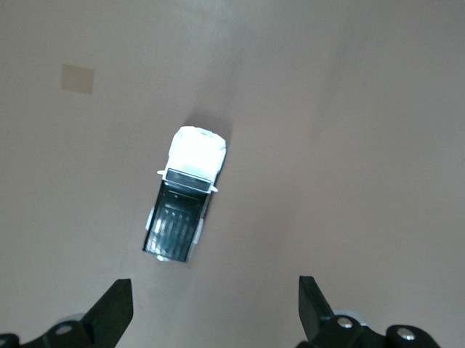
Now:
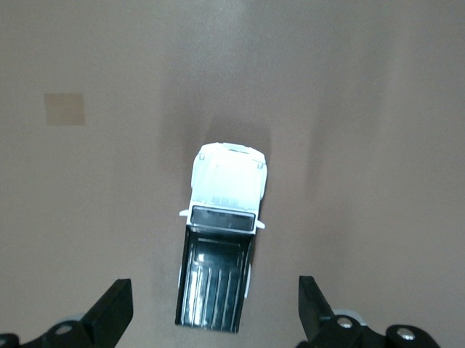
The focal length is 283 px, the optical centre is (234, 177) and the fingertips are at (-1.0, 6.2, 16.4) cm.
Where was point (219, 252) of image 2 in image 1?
[182, 202]
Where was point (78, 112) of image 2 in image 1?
[87, 84]
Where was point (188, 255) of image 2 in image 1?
[160, 200]
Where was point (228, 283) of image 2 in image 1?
[185, 225]
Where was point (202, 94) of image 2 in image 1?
[187, 89]
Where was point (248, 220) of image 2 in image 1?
[206, 184]
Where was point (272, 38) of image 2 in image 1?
[244, 58]
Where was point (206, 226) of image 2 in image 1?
[176, 183]
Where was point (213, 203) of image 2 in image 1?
[183, 169]
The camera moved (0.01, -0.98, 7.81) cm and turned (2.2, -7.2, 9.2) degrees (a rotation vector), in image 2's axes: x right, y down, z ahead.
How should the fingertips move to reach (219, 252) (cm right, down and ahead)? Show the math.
Match in image 1: (182, 202)
Lens distortion: small
Corrected for the turn = (182, 202) rotated by (-2.2, 7.2, -9.2) degrees = (223, 218)
Disparity in y = 218 - 252 = -34 px
Pixels from centre = 218 - 177 = 41 px
Depth = (focal length * move down - pixels from centre * move ahead) / disparity = (283 * (-0.98) - 41 * 7.81) / (-34) = (-277.34 - 320.21) / (-34) = -597.55 / (-34) = 17.6 cm
Right of the camera = (x - centre x) * depth / focal length = (219 - 234) * 17.6 / 283 = -0.9 cm
Down from the camera = (y - centre y) * depth / focal length = (252 - 177) * 17.6 / 283 = 4.7 cm
From the fingertips = (right, down, depth) - fingertips = (-0.9, 4.7, 17.6) - (-1.0, 6.2, 16.4) = (0.1, -1.5, 1.2) cm
Between the fingers? maybe
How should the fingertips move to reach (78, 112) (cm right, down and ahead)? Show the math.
Match in image 1: (87, 84)
Lens distortion: small
Corrected for the turn = (87, 84) rotated by (-2.2, 7.2, -9.2) degrees = (120, 121)
Disparity in x = 120 - 78 = 42 px
Pixels from centre = 120 - 234 = -114 px
Depth = (focal length * move right - pixels from centre * move ahead) / disparity = (283 * 0.01 - (-114) * 7.81) / 42 = (2.83 - (-890.34)) / 42 = 893.17 / 42 = 21.3 cm
Right of the camera: about -11.9 cm
Down from the camera: about -4.9 cm
From the fingertips = (right, down, depth) - fingertips = (-11.9, -4.9, 21.3) - (-1.0, 6.2, 16.4) = (-10.9, -11.1, 4.9) cm
Between the fingers? no
